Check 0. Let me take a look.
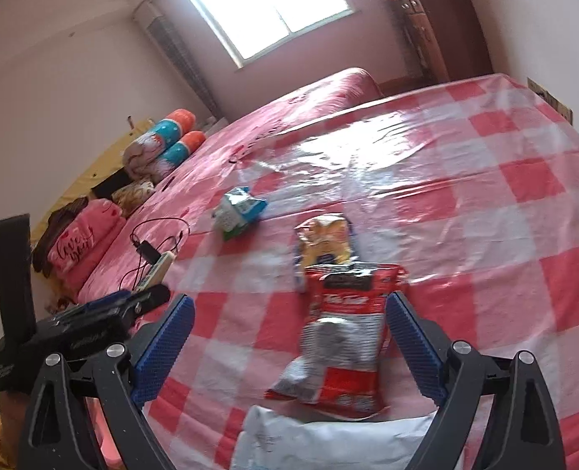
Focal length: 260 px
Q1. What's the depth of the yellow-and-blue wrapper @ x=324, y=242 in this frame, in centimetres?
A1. 22.4

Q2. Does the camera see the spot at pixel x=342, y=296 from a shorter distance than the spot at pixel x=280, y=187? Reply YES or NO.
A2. YES

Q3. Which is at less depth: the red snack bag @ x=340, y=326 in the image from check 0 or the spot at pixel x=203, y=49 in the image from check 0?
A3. red snack bag @ x=340, y=326 in the image from check 0

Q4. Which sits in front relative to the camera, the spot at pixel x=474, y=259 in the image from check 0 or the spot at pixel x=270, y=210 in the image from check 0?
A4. spot at pixel x=474, y=259 in the image from check 0

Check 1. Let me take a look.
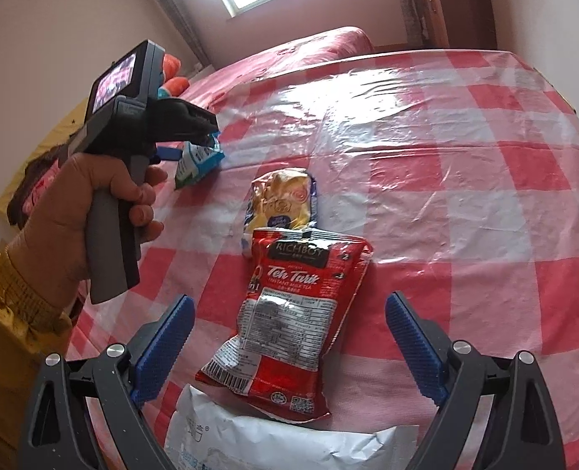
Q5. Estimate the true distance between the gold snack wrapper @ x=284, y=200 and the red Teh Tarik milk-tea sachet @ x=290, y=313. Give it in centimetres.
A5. 9.2

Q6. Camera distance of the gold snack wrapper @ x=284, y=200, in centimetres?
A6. 19.0

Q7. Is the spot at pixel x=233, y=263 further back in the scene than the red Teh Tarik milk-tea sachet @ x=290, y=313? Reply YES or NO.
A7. YES

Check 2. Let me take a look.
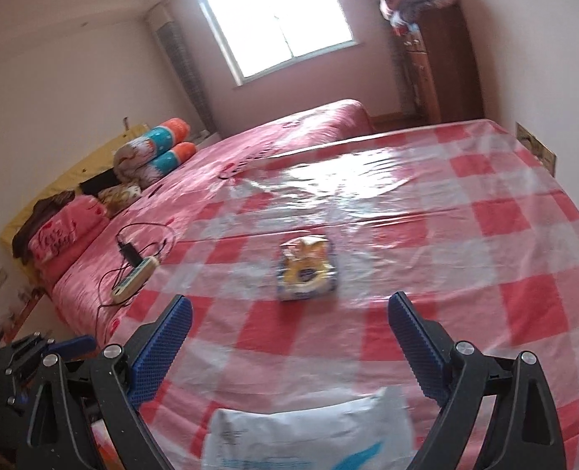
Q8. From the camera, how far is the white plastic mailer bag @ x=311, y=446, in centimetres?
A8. 10.9

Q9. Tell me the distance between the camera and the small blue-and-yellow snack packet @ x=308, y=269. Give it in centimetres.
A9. 24.2

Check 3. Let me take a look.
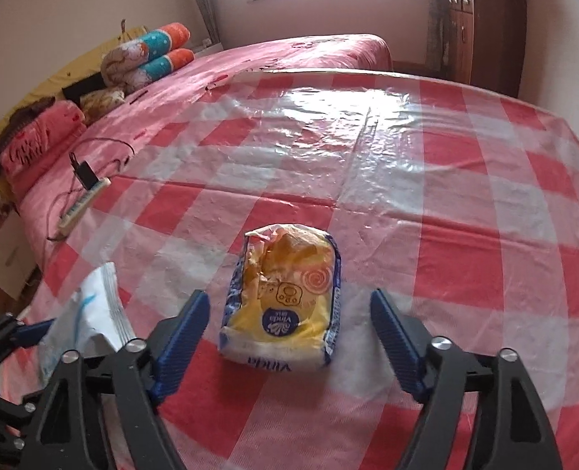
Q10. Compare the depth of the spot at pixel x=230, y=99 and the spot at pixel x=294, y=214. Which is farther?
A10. spot at pixel x=230, y=99

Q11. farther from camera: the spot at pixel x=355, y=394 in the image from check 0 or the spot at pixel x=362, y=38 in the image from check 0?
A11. spot at pixel x=362, y=38 in the image from check 0

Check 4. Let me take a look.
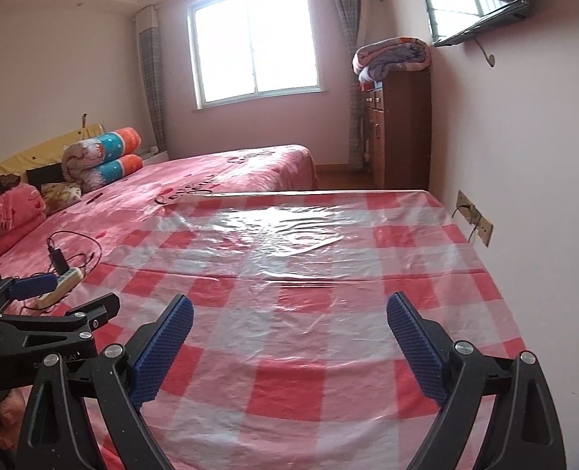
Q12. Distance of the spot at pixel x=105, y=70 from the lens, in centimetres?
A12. 187.5

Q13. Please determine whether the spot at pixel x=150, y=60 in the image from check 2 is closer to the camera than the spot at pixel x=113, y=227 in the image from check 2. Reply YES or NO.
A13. NO

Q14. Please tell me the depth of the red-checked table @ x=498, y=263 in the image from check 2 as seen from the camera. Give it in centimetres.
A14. 16.3

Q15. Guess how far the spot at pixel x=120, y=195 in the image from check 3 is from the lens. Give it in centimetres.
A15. 24.1

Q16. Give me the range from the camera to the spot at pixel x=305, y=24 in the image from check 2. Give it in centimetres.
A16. 196.1

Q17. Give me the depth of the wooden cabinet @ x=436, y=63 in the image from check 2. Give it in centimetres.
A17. 101.1

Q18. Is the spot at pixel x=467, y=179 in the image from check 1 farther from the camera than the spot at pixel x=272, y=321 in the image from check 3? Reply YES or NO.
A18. YES

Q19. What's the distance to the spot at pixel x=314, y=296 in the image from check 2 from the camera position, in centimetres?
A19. 22.9

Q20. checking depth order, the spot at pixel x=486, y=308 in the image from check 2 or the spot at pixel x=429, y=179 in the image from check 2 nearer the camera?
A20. spot at pixel x=486, y=308 in the image from check 2

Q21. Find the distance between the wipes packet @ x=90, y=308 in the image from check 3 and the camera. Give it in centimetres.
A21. 12.1

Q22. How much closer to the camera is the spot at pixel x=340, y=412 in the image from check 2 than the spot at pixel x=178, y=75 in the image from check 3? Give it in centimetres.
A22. 114.3

